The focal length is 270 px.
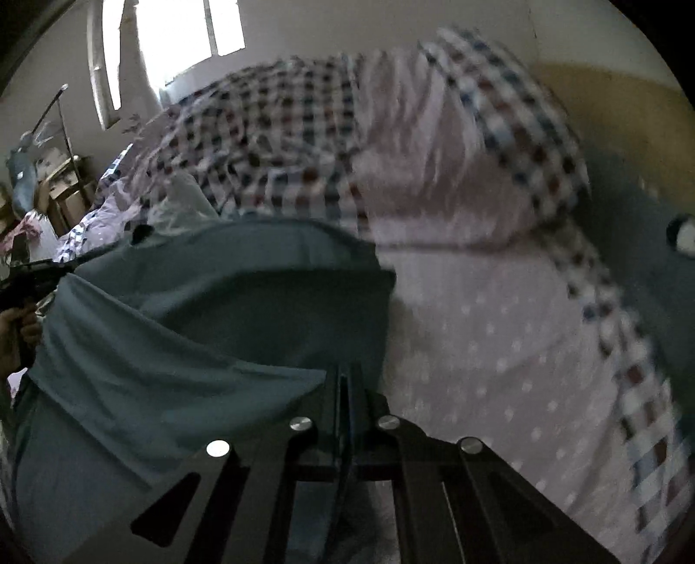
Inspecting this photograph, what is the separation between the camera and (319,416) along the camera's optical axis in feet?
0.27

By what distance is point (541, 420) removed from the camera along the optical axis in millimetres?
147

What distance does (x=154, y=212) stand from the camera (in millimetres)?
453

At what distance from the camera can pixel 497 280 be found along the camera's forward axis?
0.875 feet

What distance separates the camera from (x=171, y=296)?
21.6cm

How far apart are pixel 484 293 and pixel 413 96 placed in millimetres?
390

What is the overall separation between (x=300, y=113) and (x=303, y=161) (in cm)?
17.8

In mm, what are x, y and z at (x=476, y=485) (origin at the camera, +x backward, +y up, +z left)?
(-46, -44, -32)

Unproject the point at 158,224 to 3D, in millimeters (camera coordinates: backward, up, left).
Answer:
(-399, 142, 345)

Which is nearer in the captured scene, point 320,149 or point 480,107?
point 480,107

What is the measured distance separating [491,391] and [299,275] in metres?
0.18

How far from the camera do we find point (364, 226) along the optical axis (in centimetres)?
36.7

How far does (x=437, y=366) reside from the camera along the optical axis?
0.650 ft

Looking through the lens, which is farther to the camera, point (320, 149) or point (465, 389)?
point (320, 149)

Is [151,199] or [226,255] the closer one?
[226,255]

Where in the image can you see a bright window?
[187,34]

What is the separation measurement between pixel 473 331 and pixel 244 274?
0.20 m

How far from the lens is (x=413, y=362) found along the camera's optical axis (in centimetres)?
20.4
